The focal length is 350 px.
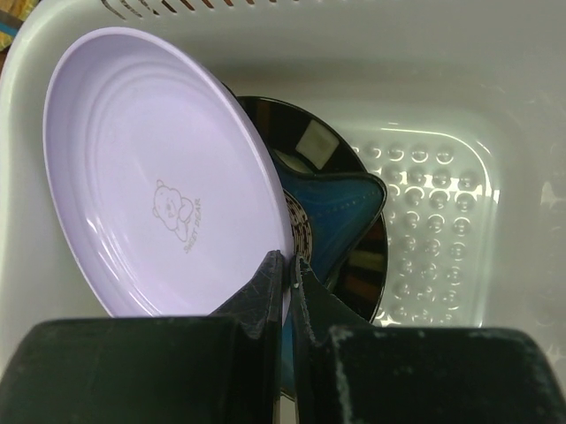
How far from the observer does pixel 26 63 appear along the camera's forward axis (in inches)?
8.19

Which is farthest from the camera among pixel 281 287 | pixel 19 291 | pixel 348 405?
pixel 19 291

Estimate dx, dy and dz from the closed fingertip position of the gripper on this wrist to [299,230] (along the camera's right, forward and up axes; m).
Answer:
(0.008, 0.081, 0.009)

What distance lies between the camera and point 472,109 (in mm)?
247

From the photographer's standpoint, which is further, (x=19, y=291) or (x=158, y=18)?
(x=19, y=291)

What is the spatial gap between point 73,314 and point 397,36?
288 millimetres

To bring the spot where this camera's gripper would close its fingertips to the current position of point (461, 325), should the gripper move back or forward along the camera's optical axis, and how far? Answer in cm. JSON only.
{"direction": "back", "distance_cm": 11.6}

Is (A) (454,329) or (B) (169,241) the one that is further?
(B) (169,241)

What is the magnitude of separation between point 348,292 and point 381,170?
4.05 inches

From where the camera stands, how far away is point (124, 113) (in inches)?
7.73

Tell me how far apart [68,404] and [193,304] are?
0.627ft

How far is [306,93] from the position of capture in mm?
270

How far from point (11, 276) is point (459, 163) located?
32.2 cm

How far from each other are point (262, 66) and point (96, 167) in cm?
12.9

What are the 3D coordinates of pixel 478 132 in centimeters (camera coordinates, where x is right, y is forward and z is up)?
(13.7, 25.1, 6.2)

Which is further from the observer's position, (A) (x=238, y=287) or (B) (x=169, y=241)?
(B) (x=169, y=241)

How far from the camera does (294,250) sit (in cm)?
14.3

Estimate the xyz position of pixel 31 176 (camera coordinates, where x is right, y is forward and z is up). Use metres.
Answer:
(-0.174, 0.231, 0.028)

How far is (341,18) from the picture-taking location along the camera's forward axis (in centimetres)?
16.8

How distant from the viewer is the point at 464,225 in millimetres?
257

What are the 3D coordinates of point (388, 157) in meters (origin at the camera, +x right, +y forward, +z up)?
(0.078, 0.274, 0.047)

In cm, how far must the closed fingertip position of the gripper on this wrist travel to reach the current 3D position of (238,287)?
4.9

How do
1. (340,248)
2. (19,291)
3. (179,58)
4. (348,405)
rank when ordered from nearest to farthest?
1. (348,405)
2. (179,58)
3. (340,248)
4. (19,291)

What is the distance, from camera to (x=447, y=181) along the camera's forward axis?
260 millimetres

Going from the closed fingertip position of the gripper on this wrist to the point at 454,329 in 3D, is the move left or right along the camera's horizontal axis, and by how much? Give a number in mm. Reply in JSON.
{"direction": "right", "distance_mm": 17}

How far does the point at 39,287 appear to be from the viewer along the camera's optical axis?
0.24 meters

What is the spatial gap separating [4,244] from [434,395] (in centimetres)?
27.8
